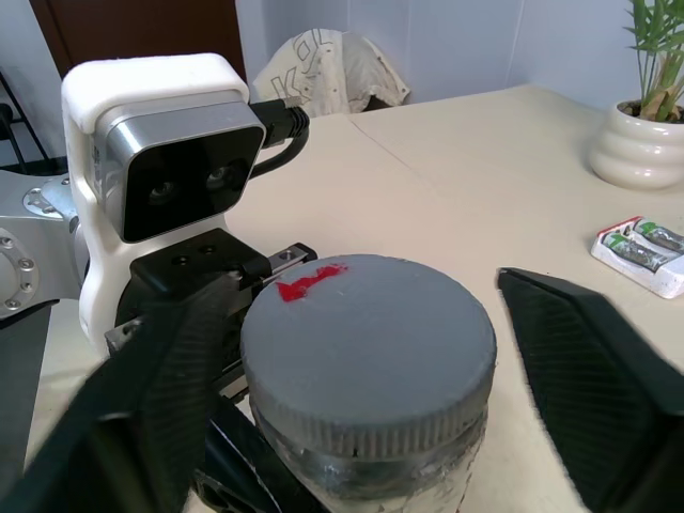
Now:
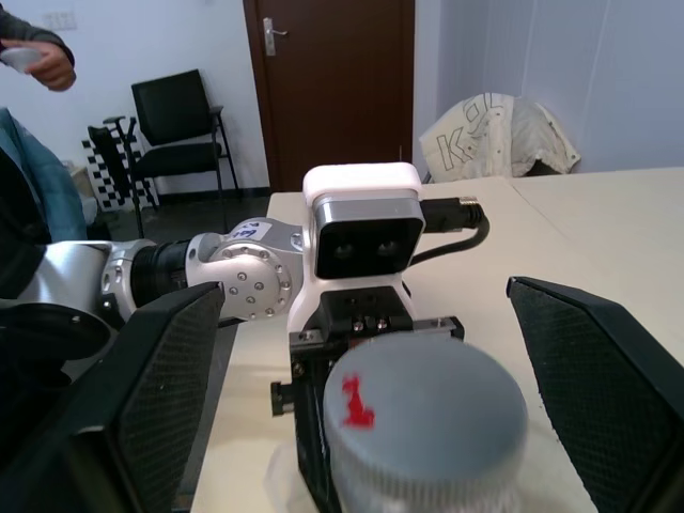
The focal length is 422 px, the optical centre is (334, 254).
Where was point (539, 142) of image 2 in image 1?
[371, 78]
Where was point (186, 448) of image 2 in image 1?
on the gripper
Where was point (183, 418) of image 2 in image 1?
on the gripper
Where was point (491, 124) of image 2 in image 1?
[323, 62]
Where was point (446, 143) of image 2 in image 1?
[281, 85]
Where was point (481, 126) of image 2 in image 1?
[314, 64]
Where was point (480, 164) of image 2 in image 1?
[319, 104]
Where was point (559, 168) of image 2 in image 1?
[392, 102]
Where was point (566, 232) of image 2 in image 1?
[409, 163]
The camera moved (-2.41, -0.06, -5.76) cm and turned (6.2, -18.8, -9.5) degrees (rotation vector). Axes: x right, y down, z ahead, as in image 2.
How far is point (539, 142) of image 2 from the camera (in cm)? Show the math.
Same point in image 1: (371, 78)
Lens distortion: small
With the camera's turn undone = (371, 78) rotated by (-6.2, 18.8, 9.5) degrees = (543, 136)
Disparity in y = 136 - 142 = -6 px, too small to triangulate
Depth: about 111.7 cm
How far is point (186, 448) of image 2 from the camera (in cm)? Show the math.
Same point in image 1: it moves with the camera, so can't triangulate
Depth: about 7.7 cm
